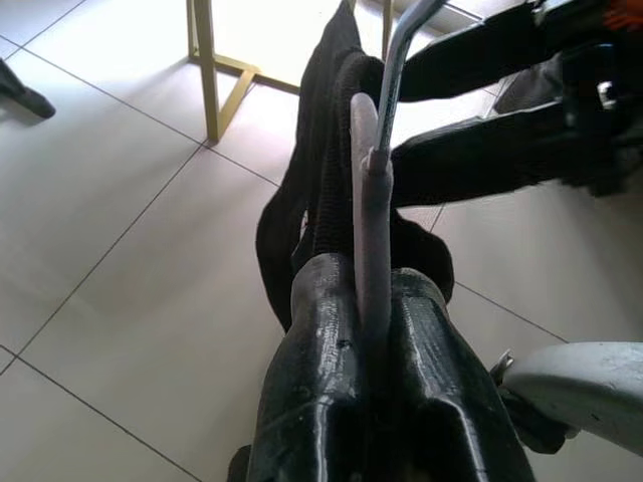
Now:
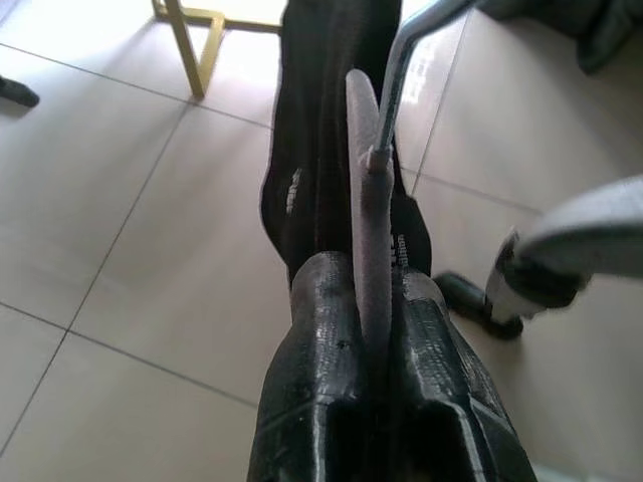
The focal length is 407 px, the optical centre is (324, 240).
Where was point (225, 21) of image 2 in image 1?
[255, 75]
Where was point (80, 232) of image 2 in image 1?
[61, 253]
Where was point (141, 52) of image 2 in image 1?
[166, 88]
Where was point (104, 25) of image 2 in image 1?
[137, 55]
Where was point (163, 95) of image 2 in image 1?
[178, 133]
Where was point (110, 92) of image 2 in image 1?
[126, 119]
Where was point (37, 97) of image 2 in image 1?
[53, 110]
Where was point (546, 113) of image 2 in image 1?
[549, 223]
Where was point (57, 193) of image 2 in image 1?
[48, 208]
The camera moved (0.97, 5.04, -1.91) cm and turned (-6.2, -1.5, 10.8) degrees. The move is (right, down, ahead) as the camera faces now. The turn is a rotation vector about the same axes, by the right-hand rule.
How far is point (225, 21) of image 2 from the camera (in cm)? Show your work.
Same point in image 1: (255, 75)
Lens distortion: small
Without the rotation = (255, 75) rotated by (6.2, 1.5, -10.8) degrees = (227, 38)
Parallax in y = 38 - 21 = 17 px
Pixels from centre = 38 - 240 = -202 px
Depth = (focal length * move down - pixels from centre * move ahead) / parallax = (407 * 5.04 - (-202) * (-1.91)) / 17 = (2051.28 - 385.82) / 17 = 1665.46 / 17 = 98.0 cm
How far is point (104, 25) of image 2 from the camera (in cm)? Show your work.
Same point in image 1: (137, 55)
Lens distortion: small
Without the rotation = (137, 55) rotated by (6.2, 1.5, -10.8) degrees = (104, 42)
Parallax in y = 42 - 25 = 17 px
Pixels from centre = 42 - 240 = -198 px
Depth = (focal length * move down - pixels from centre * move ahead) / parallax = (407 * 5.04 - (-198) * (-1.91)) / 17 = (2051.28 - 378.18) / 17 = 1673.1 / 17 = 98.4 cm
